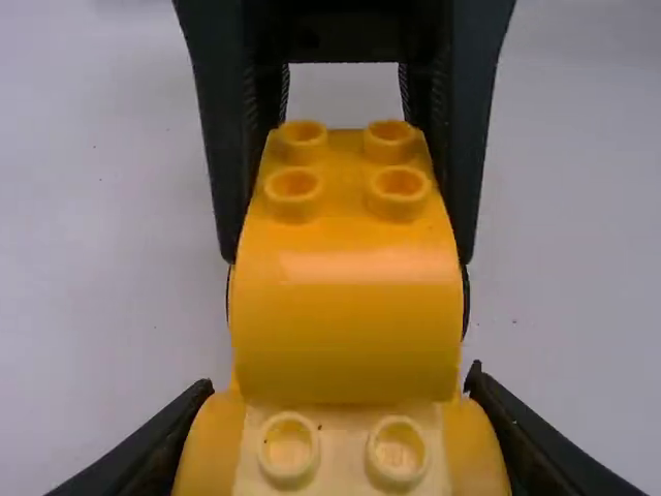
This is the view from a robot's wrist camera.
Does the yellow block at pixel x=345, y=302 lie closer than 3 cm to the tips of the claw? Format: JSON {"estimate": false}
